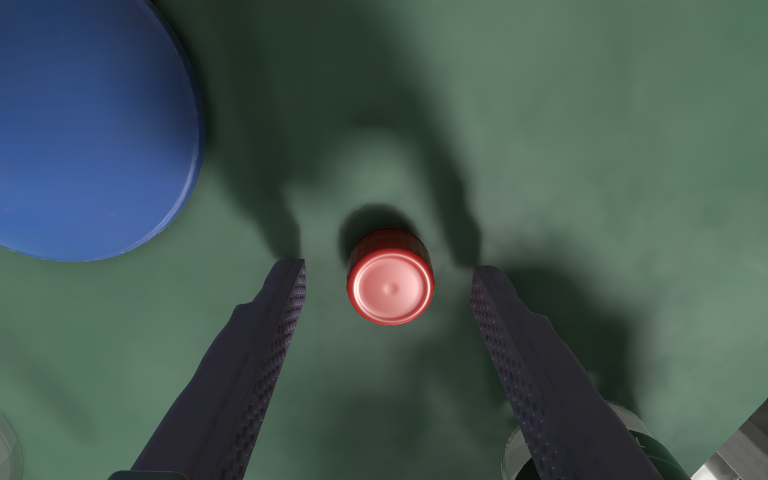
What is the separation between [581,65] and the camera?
15.6 cm

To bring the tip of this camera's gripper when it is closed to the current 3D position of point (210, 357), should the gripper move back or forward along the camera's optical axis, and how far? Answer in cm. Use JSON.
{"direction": "back", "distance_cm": 6.5}

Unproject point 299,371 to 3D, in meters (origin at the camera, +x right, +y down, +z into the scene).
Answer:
(-0.039, 0.061, 0.200)

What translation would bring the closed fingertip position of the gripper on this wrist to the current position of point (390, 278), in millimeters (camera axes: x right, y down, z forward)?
(1, -2, -7)

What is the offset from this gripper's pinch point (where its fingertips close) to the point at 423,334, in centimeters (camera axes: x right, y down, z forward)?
(1.6, 2.6, 2.6)

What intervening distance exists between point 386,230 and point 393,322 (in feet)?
0.119

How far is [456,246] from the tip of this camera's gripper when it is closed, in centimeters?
3.4

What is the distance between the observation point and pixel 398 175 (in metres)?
0.169

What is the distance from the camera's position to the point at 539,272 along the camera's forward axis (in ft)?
0.604

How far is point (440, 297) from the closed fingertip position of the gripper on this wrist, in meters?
0.032

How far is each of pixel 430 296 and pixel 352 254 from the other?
3.5cm

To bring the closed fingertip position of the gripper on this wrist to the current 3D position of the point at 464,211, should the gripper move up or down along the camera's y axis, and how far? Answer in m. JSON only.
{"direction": "up", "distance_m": 0.028}

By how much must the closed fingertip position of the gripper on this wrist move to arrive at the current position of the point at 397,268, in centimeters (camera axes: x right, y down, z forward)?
(0.3, -0.6, -0.8)

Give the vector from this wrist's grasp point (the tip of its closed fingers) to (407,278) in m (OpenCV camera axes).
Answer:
(0.007, -0.002, -0.007)

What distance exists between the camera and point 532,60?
156 millimetres

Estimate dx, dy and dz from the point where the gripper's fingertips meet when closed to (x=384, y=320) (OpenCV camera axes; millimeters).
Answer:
(-2, 15, -1)

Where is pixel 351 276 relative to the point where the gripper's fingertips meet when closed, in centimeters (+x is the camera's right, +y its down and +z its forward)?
(-1.4, -0.3, -0.8)

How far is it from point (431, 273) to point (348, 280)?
3.1 cm

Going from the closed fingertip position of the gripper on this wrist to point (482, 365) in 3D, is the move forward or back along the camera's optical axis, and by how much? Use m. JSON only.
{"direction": "forward", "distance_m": 0.032}

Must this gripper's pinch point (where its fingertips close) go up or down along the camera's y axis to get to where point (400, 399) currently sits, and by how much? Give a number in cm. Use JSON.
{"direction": "down", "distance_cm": 6.0}
